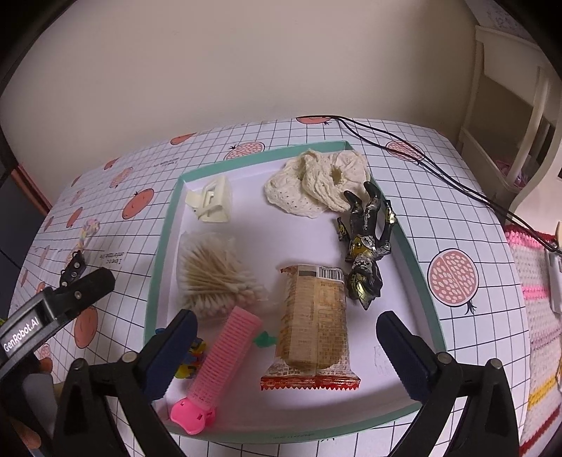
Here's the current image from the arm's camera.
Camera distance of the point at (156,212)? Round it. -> approx. 0.28 m
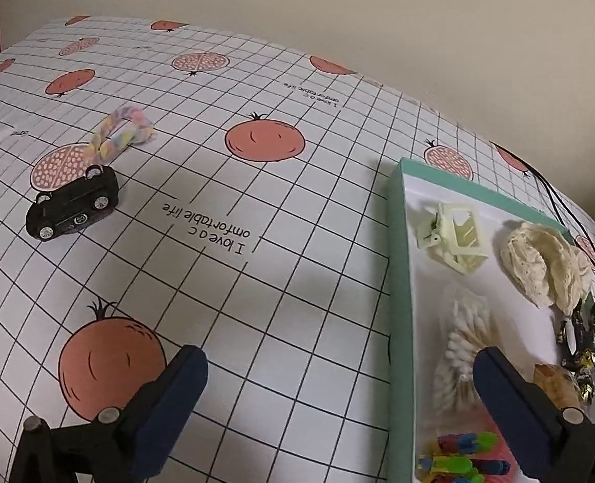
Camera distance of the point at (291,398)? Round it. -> approx. 0.16 m
